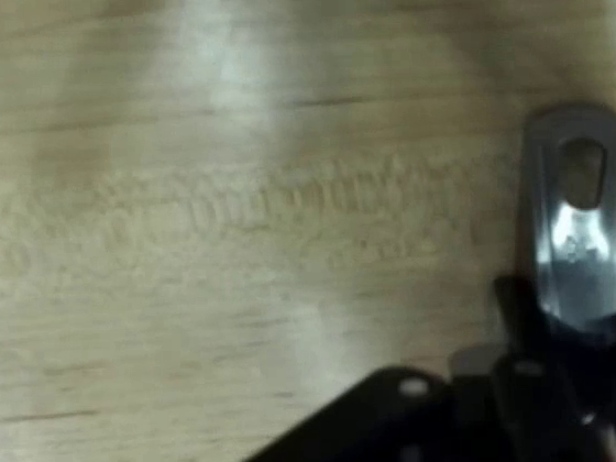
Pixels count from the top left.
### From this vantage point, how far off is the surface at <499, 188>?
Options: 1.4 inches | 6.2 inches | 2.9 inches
6.2 inches

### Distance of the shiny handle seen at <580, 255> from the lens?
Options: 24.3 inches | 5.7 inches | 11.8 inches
5.7 inches

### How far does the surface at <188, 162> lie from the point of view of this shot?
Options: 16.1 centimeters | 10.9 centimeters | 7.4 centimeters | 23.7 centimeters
16.1 centimeters

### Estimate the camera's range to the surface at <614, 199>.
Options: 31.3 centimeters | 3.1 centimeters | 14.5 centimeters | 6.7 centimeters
14.5 centimeters

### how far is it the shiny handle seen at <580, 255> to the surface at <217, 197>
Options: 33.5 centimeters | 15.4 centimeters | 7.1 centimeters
7.1 centimeters

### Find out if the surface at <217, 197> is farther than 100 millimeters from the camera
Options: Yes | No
Yes

